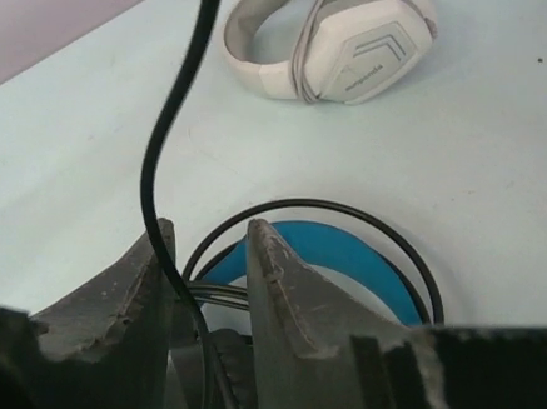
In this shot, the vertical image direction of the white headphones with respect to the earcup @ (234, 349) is up.
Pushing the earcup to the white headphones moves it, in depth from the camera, farther
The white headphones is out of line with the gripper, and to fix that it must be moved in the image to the left.
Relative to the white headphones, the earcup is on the left in the image.
